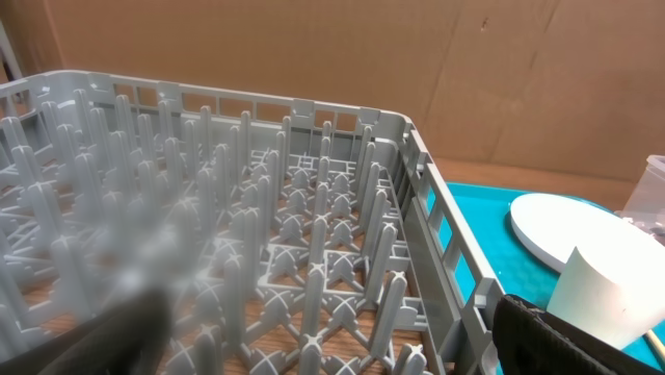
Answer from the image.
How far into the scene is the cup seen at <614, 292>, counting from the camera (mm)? About 241 millimetres
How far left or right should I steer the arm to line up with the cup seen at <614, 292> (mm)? 203 millimetres to the right
